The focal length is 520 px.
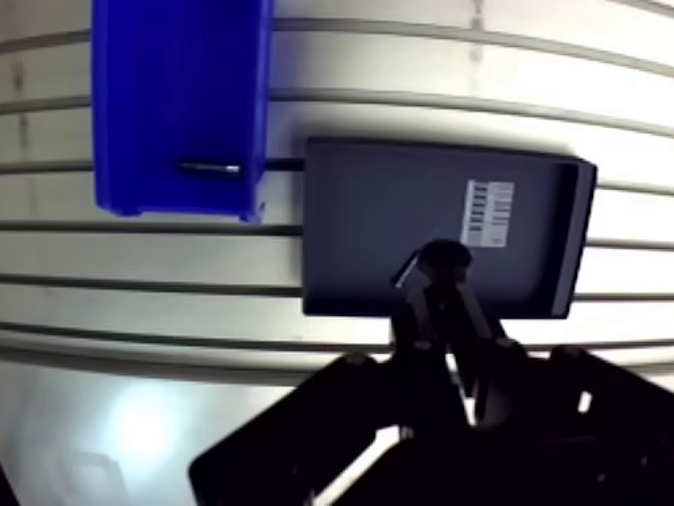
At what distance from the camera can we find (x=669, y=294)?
0.41 m

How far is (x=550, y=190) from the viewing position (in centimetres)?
36.7

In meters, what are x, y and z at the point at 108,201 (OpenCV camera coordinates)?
(-0.143, -0.032, 0.299)

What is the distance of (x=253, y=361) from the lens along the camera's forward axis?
42.4 cm

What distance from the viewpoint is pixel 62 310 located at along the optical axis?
40.4cm

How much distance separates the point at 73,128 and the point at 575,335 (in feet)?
1.48

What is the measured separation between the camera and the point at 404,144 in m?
0.34

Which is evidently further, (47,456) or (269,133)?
(47,456)

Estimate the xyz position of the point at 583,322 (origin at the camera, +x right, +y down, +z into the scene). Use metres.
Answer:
(0.217, 0.061, 0.417)

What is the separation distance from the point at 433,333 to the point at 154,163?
0.902 ft

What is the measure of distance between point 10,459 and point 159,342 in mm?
264

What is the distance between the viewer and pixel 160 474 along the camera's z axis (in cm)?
45.6

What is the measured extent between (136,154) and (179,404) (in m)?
0.22

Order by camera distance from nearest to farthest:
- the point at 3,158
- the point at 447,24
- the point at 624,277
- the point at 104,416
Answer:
1. the point at 447,24
2. the point at 3,158
3. the point at 624,277
4. the point at 104,416

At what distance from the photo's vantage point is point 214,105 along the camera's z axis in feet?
1.13

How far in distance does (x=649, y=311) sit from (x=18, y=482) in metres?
0.69

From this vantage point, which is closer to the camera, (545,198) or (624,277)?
(545,198)

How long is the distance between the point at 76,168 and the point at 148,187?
0.254 ft

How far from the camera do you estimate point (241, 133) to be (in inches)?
13.83

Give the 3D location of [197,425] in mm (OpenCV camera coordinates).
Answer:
(-126, 154, 433)

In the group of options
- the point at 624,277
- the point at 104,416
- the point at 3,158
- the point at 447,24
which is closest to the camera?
the point at 447,24

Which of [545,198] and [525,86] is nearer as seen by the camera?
[525,86]

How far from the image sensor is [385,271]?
38.8cm
